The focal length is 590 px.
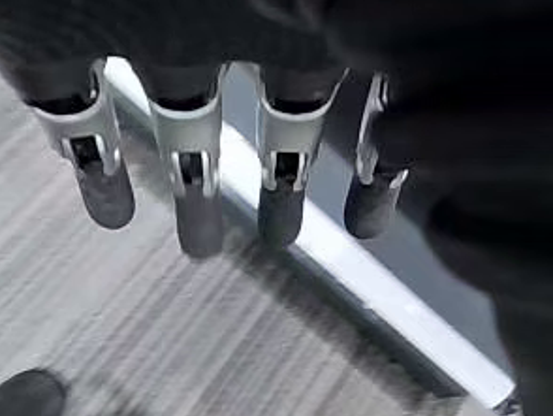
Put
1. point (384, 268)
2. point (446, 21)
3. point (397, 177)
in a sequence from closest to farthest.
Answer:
point (446, 21) < point (397, 177) < point (384, 268)

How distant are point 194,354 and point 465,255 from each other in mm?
500

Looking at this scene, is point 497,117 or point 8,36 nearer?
point 497,117

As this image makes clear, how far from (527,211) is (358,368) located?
21.53 inches

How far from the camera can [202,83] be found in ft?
0.444

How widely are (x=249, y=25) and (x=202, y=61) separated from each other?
0.034 ft

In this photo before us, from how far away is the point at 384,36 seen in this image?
0.200ft

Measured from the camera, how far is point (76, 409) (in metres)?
0.491

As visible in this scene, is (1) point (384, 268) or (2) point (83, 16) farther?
(1) point (384, 268)

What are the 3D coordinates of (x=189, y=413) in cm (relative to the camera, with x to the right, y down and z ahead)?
(-8.1, 18.9, 51.7)

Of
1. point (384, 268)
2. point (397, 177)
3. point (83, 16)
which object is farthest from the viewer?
point (384, 268)

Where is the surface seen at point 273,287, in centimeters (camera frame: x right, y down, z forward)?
(-0.3, 8.0, 58.7)

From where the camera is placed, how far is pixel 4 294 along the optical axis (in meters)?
0.510

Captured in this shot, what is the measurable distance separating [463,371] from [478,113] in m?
0.476

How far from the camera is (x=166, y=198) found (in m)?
0.588

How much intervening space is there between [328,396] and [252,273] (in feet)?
0.467

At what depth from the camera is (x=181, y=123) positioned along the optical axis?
0.483ft

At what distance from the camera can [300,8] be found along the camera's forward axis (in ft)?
0.220

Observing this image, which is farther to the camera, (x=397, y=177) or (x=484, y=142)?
(x=397, y=177)

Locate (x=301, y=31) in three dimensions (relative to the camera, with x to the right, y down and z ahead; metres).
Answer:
(0.003, -0.023, 0.085)

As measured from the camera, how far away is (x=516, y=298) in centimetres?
6.3

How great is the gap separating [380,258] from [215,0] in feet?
1.371

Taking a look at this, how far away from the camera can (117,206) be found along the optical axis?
0.540 feet
